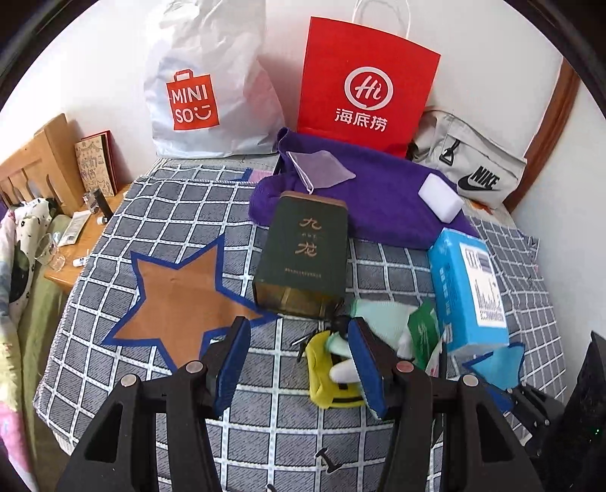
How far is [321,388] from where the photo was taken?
0.552 ft

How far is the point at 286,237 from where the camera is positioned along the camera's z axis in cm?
21.5

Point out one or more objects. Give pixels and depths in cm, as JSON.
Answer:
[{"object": "sheer little drawstring pouch", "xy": [322, 170], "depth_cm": 36.9}, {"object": "grey Nike pouch", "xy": [474, 170], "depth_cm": 36.9}, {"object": "dark green box", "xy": [303, 254], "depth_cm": 20.5}, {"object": "red paper bag", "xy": [367, 80], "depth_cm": 28.7}, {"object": "white sponge block", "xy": [441, 203], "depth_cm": 33.6}, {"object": "purple towel", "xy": [379, 197], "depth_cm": 35.9}]

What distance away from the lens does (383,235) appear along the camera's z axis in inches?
11.47

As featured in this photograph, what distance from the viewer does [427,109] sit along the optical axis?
1.162 feet

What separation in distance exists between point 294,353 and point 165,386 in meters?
0.160

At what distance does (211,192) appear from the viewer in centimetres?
32.6

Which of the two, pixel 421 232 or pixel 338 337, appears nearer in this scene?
pixel 338 337

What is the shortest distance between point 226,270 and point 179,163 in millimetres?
258

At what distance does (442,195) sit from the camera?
335 millimetres

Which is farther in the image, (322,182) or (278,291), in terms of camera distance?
(322,182)

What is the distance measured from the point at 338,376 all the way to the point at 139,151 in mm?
725

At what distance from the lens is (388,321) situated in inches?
7.65

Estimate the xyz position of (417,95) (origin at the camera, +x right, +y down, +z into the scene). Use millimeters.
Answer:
(211, -296, 293)

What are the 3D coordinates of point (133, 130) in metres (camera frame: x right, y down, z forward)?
(-0.459, -0.368, 0.446)

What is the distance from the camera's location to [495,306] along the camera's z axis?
20.5cm

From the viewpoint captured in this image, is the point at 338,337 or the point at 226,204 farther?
the point at 226,204

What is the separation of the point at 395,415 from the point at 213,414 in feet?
0.201
